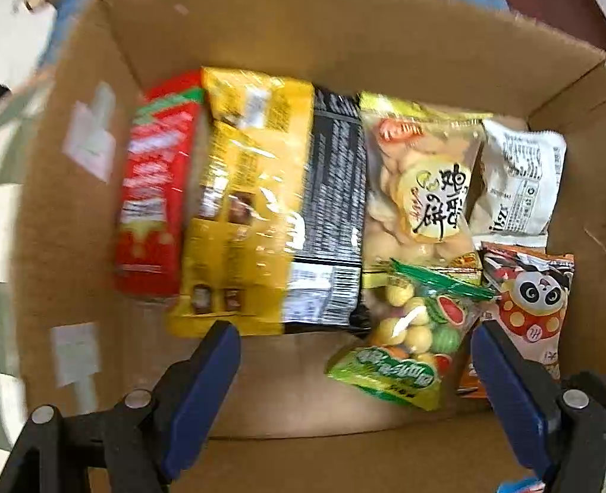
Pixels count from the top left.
(1) How far back from the lens is point x=248, y=55? Answer in a sentence.
Solution: Measured from the camera, point x=248, y=55 is 20.9 cm away.
(2) How far is point x=380, y=321 from me, looking through this camera? Answer in a sentence.
Solution: Point x=380, y=321 sits 22.5 cm from the camera.
(3) Estimate the camera's range to point x=492, y=362. Answer in a sentence.
Solution: In this image, the depth of point x=492, y=362 is roughly 9.1 cm.
(4) please estimate depth for point x=236, y=454
Answer in a sentence.
Solution: The camera's distance to point x=236, y=454 comes out to 19.3 cm.
